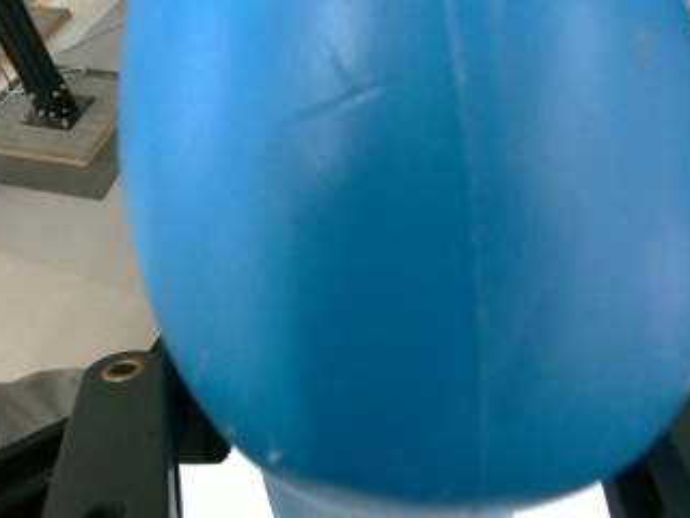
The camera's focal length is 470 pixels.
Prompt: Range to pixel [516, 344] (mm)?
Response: Close to 51 mm.

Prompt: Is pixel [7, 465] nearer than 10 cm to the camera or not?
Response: Yep

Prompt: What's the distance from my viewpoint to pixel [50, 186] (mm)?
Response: Roughly 1301 mm.

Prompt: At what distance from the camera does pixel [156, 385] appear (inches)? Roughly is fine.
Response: About 3 in.

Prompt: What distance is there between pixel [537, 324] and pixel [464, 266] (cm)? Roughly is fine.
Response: About 1 cm.

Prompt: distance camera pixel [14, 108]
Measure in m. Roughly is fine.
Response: Somewhere near 1.46 m.

